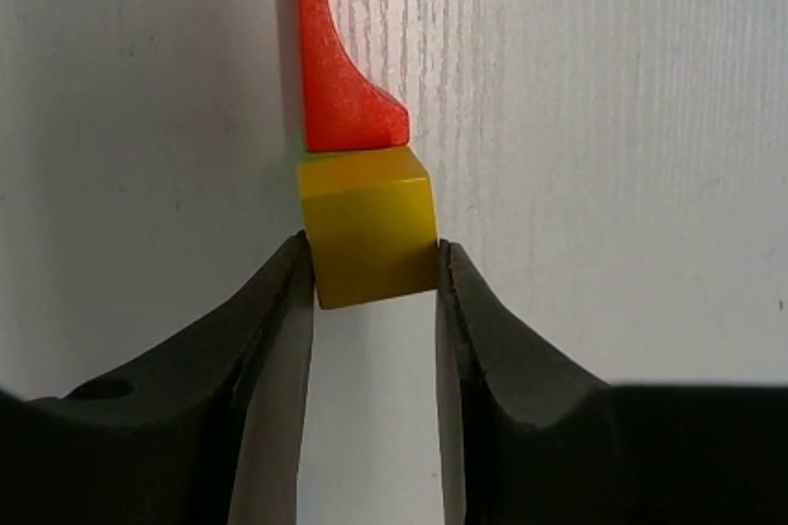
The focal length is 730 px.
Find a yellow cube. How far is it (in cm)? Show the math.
Pixel: (364, 201)
Edge pixels: (309, 235), (435, 214)
Size in the image = sqrt((435 - 309)**2 + (235 - 214)**2) = 128 px
Actual size ~ 2.5 cm
Depth = focal length * actual size / size in the image = 730 * 2.5 / 128 = 14.3 cm
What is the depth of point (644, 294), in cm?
22.6
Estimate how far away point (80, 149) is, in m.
0.18
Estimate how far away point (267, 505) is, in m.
0.09
